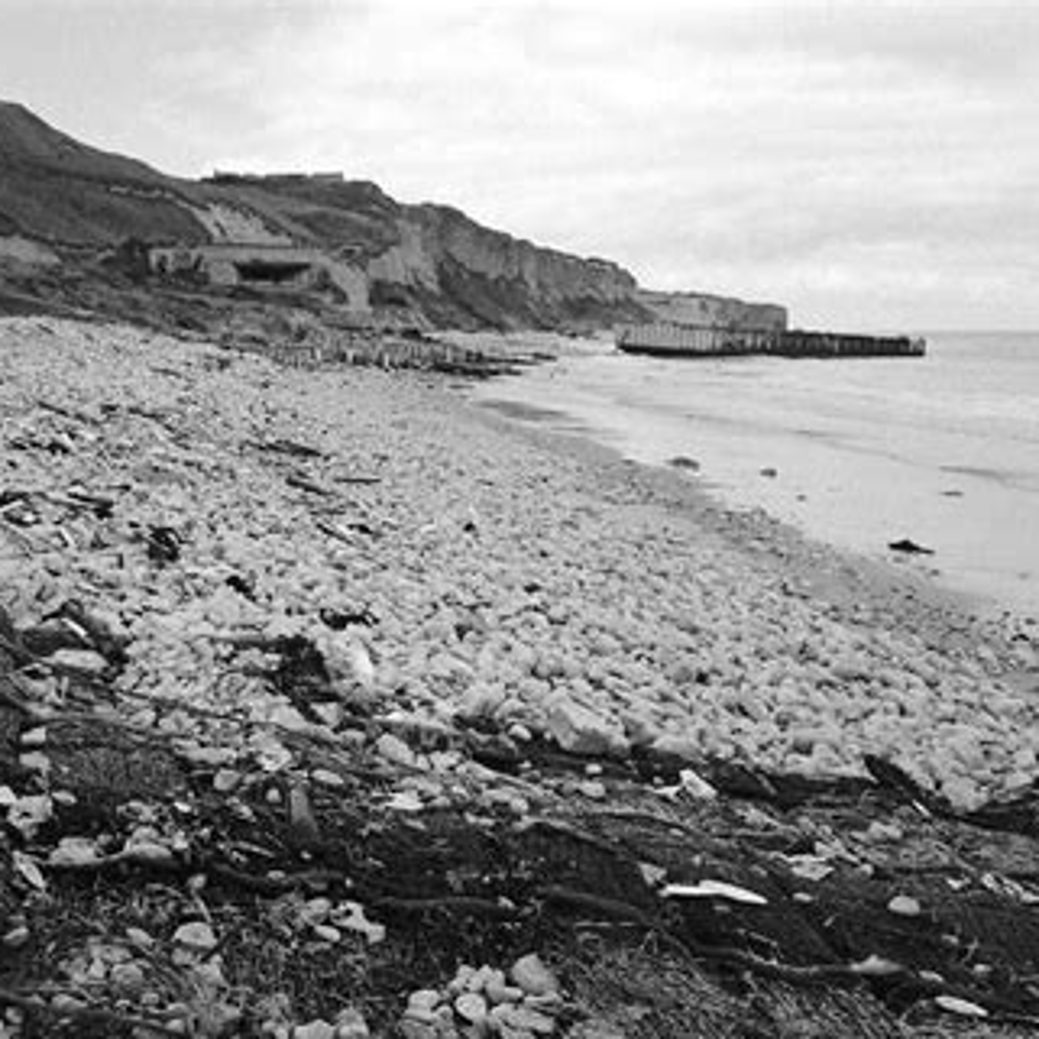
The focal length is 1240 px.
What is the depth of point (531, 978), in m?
4.312
